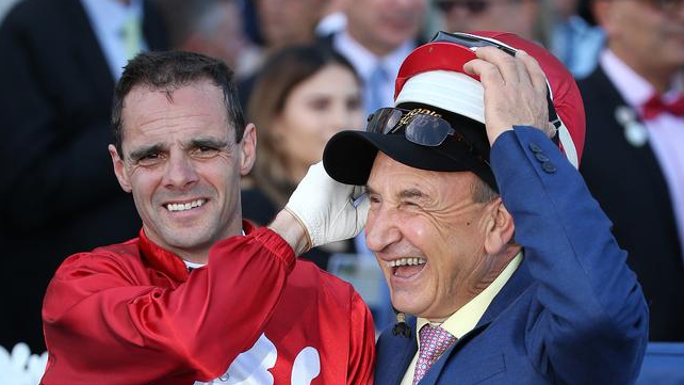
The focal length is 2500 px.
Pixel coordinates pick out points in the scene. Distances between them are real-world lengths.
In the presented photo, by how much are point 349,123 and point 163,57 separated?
5.35 metres

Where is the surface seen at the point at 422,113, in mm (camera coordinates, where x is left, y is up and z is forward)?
(-216, 211, 6707)

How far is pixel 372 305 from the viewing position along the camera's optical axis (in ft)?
34.7

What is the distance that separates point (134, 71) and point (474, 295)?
1.17 meters

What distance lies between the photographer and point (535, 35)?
14937 millimetres

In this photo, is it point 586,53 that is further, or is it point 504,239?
point 586,53

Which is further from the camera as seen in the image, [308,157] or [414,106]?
[308,157]

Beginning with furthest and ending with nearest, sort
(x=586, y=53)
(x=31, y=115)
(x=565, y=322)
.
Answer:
1. (x=586, y=53)
2. (x=31, y=115)
3. (x=565, y=322)

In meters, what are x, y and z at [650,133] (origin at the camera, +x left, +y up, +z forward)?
(-1.58, 0.30, 12.79)

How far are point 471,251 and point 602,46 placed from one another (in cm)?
911

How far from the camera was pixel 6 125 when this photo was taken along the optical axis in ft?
38.5

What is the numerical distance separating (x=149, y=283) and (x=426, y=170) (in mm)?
844

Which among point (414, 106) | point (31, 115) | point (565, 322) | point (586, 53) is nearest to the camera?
point (565, 322)

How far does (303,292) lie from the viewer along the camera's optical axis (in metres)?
7.37

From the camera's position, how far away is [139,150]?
7.00 m

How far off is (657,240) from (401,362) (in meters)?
5.21

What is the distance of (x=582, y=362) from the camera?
578 cm

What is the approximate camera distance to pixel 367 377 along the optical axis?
288 inches

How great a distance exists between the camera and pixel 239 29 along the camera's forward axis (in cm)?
1758

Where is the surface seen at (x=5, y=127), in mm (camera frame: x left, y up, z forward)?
(1579, 305, 11758)

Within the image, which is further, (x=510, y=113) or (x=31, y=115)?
(x=31, y=115)

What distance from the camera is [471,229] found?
22.3 ft

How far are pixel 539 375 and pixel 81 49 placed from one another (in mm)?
6528
